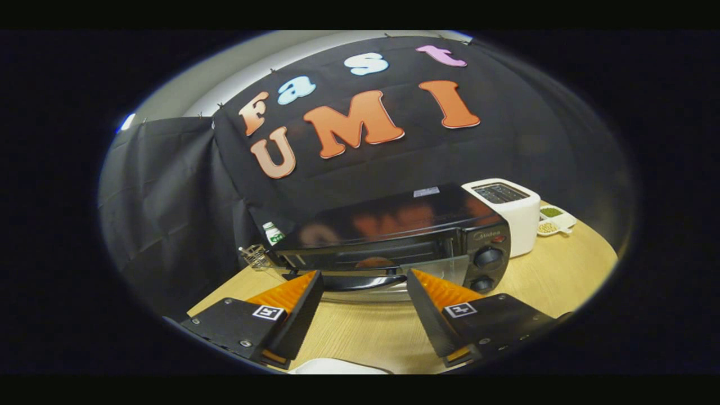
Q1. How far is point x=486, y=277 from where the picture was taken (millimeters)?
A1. 184

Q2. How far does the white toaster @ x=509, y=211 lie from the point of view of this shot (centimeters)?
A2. 24.0

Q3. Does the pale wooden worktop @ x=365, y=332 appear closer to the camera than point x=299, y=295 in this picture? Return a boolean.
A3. False

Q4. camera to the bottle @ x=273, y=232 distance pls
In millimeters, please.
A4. 563

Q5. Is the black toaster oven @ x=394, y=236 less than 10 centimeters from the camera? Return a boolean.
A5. False

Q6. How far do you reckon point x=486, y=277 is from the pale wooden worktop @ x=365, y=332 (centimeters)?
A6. 20.9

